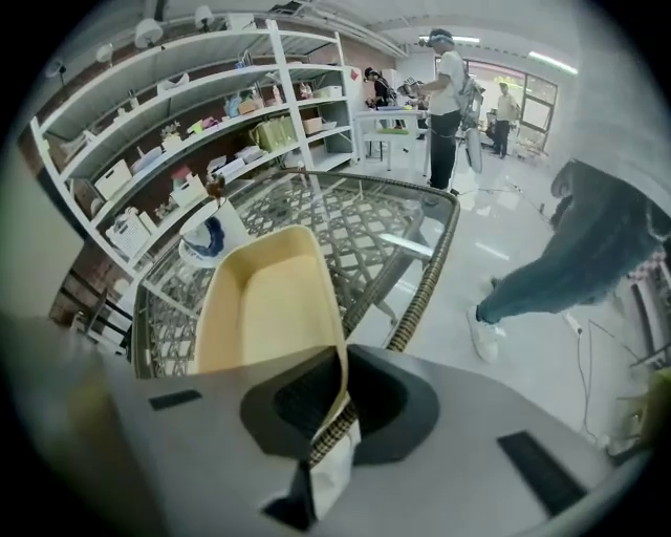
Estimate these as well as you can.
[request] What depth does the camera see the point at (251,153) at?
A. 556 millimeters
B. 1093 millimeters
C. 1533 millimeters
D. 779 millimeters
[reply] B
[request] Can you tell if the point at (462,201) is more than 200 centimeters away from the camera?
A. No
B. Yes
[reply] A
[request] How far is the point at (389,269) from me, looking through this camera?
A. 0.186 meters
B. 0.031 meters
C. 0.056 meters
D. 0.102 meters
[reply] A
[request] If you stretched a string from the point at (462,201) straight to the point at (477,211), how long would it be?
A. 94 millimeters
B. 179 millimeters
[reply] B
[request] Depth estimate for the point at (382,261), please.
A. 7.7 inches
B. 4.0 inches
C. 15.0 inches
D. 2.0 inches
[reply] A
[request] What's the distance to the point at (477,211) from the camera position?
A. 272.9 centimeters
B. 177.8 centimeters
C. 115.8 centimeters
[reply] C
